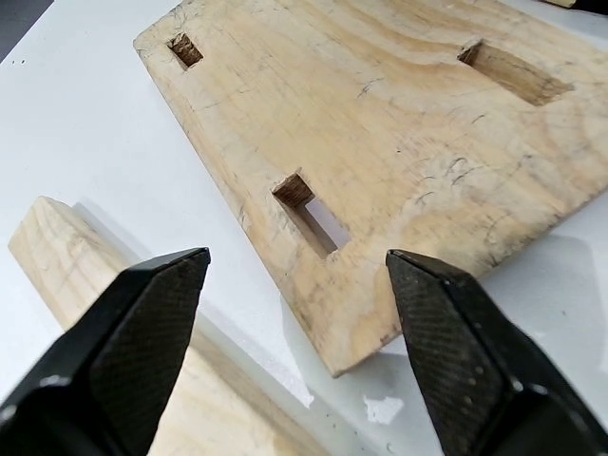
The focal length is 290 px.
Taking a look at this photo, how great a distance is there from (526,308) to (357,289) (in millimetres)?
59

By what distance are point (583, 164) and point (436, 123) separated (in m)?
0.05

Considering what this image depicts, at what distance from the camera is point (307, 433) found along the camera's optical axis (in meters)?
0.11

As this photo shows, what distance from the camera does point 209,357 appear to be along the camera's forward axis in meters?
0.11

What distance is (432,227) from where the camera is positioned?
96 millimetres

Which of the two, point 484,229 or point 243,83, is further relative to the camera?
point 243,83

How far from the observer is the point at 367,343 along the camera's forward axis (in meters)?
0.10

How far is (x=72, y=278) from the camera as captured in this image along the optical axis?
13.7 cm

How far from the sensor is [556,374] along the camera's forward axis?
0.171ft

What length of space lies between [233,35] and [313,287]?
0.466 feet

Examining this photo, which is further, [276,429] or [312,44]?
[312,44]

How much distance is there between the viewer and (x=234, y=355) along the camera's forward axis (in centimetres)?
12.4

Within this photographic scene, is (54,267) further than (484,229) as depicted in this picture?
Yes

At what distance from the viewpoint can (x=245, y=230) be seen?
5.02 inches

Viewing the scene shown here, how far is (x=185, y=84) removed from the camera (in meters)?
0.15

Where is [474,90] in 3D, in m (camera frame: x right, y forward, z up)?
(0.067, 0.114, 0.060)

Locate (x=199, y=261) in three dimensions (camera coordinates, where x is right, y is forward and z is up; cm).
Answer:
(-3.3, 9.1, -0.6)

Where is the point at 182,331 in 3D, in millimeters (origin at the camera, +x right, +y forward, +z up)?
(-34, 81, -25)

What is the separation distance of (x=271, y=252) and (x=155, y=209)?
8.4 centimetres

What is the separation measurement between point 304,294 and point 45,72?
32.1 centimetres

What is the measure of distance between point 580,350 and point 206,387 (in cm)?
12.9
